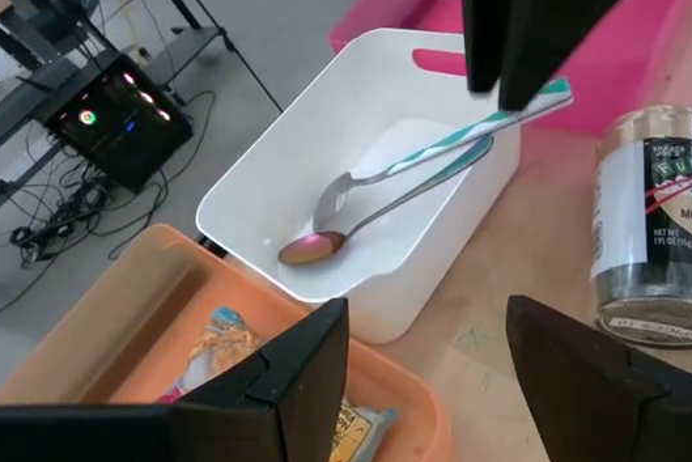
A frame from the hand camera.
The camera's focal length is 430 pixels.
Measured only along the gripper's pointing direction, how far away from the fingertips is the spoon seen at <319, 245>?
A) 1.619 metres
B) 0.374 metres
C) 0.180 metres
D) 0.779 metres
C) 0.180 metres
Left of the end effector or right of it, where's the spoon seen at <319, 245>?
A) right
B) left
B) left
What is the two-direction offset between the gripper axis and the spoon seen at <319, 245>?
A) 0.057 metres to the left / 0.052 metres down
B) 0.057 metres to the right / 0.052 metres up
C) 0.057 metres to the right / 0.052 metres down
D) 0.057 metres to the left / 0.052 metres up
A) 0.057 metres to the left / 0.052 metres down
